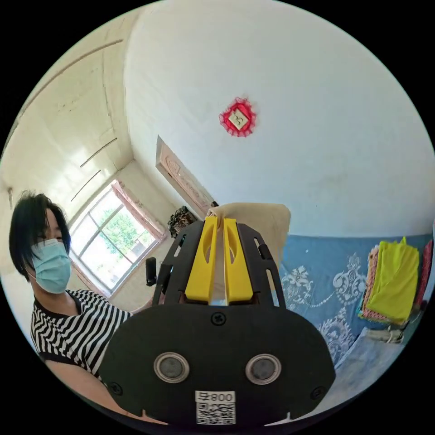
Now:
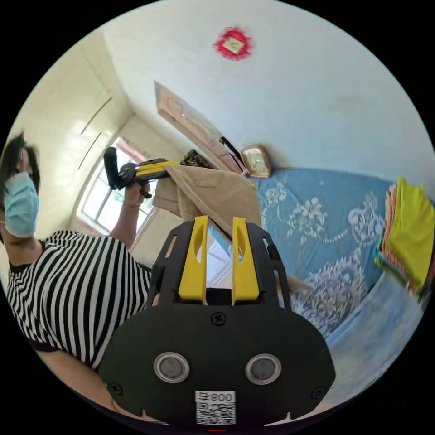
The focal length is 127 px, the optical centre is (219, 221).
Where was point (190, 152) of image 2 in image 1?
[181, 209]
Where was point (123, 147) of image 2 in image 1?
[118, 190]
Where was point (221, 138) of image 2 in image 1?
[213, 203]
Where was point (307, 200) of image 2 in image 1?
[294, 268]
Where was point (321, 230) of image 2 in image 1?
[308, 297]
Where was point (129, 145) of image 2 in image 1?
[124, 190]
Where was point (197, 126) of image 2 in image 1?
[191, 187]
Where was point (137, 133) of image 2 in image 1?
[133, 180]
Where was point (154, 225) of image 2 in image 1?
[138, 276]
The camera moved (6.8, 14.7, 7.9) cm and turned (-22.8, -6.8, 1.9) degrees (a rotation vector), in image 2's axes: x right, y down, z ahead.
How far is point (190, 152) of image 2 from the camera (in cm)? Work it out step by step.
Same point in image 1: (181, 209)
Lens distortion: too large to triangulate
Depth: about 244.9 cm
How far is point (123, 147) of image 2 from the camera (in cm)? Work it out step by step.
Same point in image 1: (118, 190)
Lens distortion: too large to triangulate
Depth: about 232.1 cm
